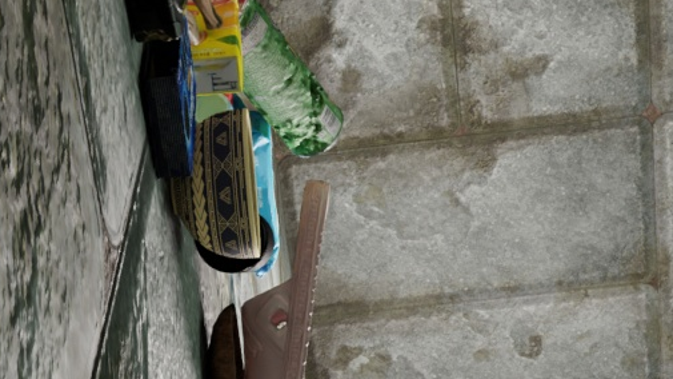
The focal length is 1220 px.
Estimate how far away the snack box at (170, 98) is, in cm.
89.8
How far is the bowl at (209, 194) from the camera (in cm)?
92.9
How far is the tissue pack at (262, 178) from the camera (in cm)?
136.3
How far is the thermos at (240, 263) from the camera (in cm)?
115.3
